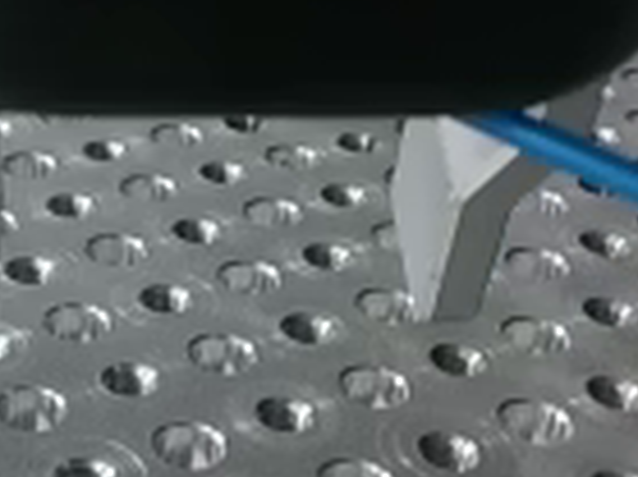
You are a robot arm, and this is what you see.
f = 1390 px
Question: Pixel x=213, y=346 from pixel x=80, y=369, distance? Measure in meters. Roughly is fine.
Answer: 0.02 m.

Question: Tell me how far into the scene pixel x=337, y=309 sits, measured from the camera. Measure in meters. Roughly is fine.
Answer: 0.20 m.

Question: Camera-to-pixel x=80, y=369 range? Measure in meters. Roughly is fine.
Answer: 0.18 m.

Question: What's the camera depth reading for pixel x=213, y=346? Measure in meters. Roughly is fine.
Answer: 0.19 m.

